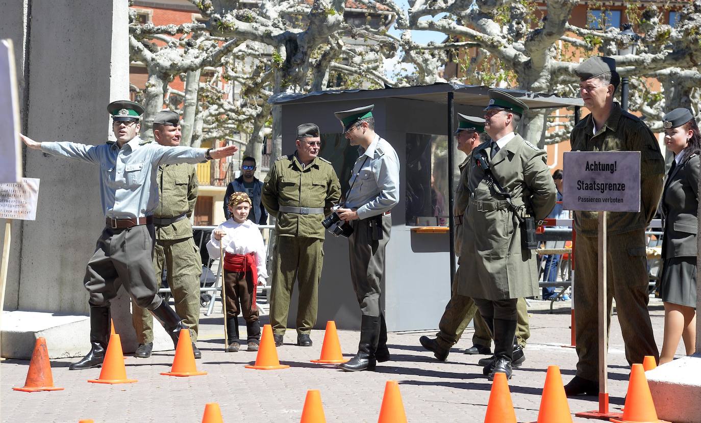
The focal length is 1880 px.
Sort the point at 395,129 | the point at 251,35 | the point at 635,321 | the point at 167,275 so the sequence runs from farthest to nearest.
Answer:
1. the point at 251,35
2. the point at 395,129
3. the point at 167,275
4. the point at 635,321

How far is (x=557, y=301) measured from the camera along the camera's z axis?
30151mm

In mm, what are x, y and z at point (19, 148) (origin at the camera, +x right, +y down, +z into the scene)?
(-1397, -268, 7941)

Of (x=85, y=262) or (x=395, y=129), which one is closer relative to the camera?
(x=85, y=262)

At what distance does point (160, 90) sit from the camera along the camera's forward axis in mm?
41267

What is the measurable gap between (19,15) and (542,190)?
5798 mm

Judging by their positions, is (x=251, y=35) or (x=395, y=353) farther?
(x=251, y=35)

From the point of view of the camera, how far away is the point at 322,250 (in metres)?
18.9

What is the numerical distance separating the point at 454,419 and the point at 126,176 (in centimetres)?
468

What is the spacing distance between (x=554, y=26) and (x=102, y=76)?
18.2m

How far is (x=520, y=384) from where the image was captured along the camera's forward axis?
1388cm

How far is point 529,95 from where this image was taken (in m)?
19.9

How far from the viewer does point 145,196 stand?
15131 mm

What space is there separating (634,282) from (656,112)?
54949 mm

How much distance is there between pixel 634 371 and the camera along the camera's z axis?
1072cm

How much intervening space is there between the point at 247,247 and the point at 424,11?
23.2 m

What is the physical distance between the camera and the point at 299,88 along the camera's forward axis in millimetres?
33681

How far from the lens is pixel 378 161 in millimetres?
15006

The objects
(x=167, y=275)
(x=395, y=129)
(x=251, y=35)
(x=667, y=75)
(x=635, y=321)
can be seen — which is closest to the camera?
(x=635, y=321)

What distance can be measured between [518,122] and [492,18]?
30.2 meters

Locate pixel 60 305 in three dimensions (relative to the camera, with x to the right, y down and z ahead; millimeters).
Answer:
(-2560, 826, 16618)

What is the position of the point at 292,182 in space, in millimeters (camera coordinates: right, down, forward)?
(-555, -276, 18035)

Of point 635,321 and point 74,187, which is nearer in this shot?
point 635,321
